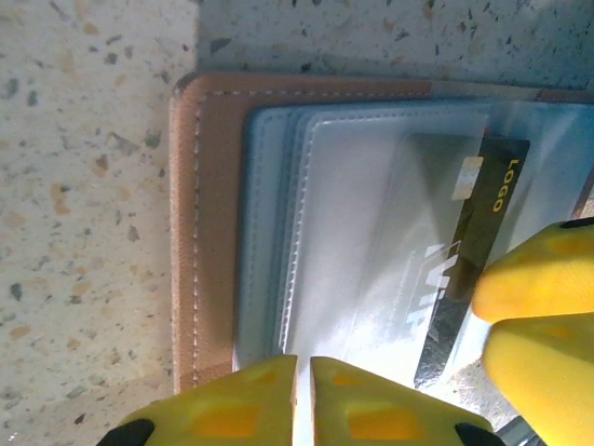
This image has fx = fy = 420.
Pixel (207, 135) is how far from the camera?
The camera sees pixel (207, 135) at a depth of 0.067m.
Depth of pixel (92, 259) from the viewer?
The camera depth at pixel (92, 259) is 0.070m.
Pixel (335, 116) or pixel (480, 73), farther from camera?
Between pixel (335, 116) and pixel (480, 73), the greater distance from the camera belongs to pixel (480, 73).
